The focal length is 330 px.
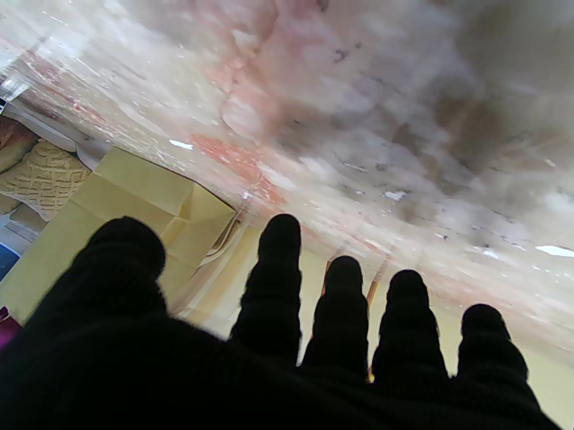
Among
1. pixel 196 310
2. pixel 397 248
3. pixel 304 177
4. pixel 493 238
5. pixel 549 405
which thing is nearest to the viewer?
pixel 493 238

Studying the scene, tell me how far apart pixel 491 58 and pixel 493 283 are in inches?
7.22

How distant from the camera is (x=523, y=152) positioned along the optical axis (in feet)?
0.272

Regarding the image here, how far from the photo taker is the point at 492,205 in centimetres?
11.5

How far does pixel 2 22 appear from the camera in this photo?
0.227m

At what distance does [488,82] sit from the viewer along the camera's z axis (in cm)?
7.0

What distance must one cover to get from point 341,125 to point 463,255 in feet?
0.389

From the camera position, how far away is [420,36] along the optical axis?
69 millimetres

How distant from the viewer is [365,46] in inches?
3.16

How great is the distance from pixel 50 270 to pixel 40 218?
0.518m

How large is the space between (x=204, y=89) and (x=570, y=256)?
6.81 inches

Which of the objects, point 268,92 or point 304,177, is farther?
point 304,177

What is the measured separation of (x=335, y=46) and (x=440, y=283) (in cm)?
25.7

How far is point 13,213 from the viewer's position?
93.0 centimetres

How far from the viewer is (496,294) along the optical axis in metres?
0.223

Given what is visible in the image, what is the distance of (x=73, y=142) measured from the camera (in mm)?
921

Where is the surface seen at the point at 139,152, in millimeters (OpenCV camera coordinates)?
(-200, -86, 471)

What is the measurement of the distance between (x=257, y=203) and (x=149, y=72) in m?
0.212

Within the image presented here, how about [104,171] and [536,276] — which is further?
[104,171]

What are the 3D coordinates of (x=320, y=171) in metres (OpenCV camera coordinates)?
(0.019, -0.024, 0.175)

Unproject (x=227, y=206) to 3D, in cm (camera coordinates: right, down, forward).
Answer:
(-9.3, -1.4, 54.3)

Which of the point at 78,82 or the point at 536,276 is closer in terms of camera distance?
the point at 536,276

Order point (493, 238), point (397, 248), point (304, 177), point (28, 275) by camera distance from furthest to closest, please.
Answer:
1. point (28, 275)
2. point (397, 248)
3. point (304, 177)
4. point (493, 238)
